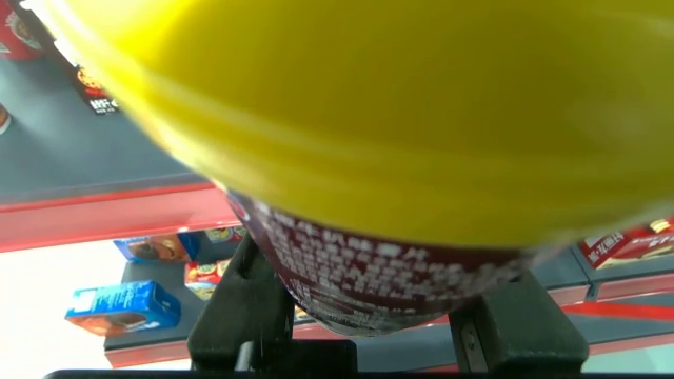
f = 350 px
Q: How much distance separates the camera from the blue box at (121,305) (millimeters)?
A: The depth of the blue box at (121,305) is 492 mm.
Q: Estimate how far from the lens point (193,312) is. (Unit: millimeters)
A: Point (193,312) is at a depth of 558 mm.
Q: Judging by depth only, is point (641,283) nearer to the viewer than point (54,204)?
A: No.
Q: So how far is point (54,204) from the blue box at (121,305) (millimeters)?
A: A straight line from point (54,204) to the blue box at (121,305) would be 305 mm long.
